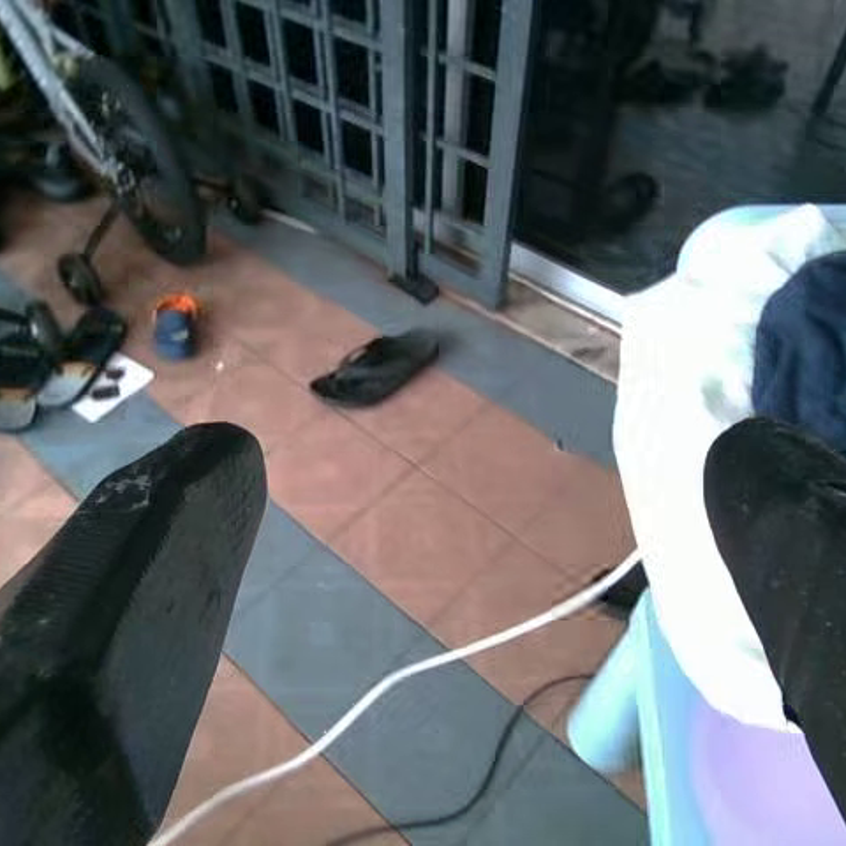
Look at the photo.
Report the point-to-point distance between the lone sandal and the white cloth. Best guess: 35.5 inches.
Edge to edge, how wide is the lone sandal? It measures about 3.9 inches.
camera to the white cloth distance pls 12.3 inches from the camera.
